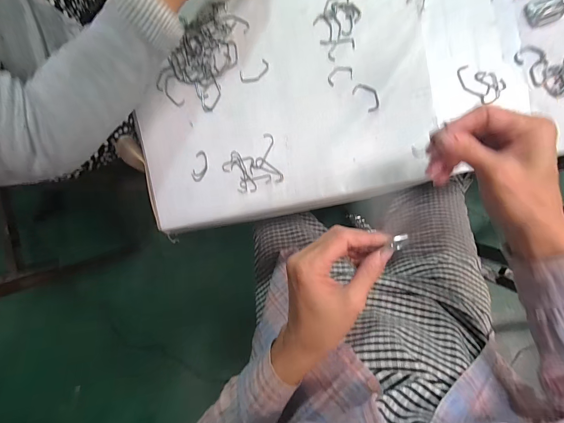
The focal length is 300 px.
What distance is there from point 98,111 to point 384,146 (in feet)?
1.005

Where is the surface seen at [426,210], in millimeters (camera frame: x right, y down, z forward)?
(270, -2, 554)

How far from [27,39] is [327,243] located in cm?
46.2

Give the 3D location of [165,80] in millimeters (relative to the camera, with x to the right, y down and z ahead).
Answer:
(-148, -168, 390)

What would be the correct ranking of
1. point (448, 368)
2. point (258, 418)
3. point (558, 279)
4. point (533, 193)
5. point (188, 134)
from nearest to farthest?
point (533, 193) → point (558, 279) → point (258, 418) → point (448, 368) → point (188, 134)

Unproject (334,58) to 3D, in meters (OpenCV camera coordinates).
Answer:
(0.064, -0.186, 0.359)

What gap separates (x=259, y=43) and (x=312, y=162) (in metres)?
0.163

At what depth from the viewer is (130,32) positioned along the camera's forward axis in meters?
0.289

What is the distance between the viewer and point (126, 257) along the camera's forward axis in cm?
153.8

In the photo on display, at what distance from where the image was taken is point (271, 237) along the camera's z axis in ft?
1.798

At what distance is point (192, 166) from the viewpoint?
1.297 feet

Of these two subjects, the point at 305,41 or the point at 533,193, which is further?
the point at 305,41

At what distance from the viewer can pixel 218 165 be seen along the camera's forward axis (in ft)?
1.276

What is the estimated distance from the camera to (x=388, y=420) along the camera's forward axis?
26.6 centimetres

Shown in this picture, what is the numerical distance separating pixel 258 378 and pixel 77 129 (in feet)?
0.949

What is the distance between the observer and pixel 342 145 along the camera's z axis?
0.365 meters

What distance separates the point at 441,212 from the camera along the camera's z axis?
53.3 cm

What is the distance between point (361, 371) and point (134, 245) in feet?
4.721

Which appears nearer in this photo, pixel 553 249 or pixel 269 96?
pixel 553 249

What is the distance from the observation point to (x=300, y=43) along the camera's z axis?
1.193 ft

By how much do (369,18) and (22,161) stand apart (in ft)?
1.278

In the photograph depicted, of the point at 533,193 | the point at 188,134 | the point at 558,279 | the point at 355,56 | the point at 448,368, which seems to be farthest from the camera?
the point at 188,134
